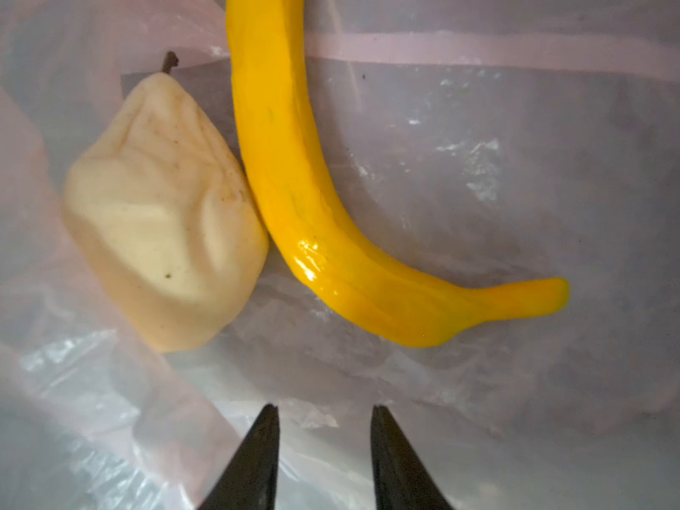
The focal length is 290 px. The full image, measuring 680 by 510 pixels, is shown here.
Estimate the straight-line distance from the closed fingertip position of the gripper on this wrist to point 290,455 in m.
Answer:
0.071

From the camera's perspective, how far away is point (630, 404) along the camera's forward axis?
114 millimetres

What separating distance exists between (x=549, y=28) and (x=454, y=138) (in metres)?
0.043

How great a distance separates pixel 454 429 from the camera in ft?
0.419

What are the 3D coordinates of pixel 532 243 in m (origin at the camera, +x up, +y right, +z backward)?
(0.004, 0.073, -0.112)

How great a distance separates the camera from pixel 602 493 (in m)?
0.120

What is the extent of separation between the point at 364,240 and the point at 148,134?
80 millimetres

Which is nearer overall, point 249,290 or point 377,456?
point 377,456

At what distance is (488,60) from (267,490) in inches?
5.83

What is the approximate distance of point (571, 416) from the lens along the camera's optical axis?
0.387 ft

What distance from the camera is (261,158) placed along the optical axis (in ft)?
0.327

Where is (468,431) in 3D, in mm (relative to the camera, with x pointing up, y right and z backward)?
(-72, 56, -127)

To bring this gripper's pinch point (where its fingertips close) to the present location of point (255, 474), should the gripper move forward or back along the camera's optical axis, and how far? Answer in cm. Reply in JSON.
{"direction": "back", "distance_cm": 3.0}

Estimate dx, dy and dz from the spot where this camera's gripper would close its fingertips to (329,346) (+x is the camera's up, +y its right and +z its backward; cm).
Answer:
(1.1, -0.2, -3.9)

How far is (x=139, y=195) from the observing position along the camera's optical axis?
0.275ft

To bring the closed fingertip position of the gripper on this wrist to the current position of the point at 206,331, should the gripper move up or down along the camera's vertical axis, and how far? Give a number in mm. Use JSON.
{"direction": "up", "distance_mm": 24}

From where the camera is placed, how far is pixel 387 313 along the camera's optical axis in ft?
0.342

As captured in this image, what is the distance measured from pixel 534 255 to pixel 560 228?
1.2 centimetres

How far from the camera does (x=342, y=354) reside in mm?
133

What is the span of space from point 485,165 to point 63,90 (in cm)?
20.3

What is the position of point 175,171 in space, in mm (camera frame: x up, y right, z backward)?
(25, -53, -89)

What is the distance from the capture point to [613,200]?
0.345 feet

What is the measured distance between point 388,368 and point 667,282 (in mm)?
104
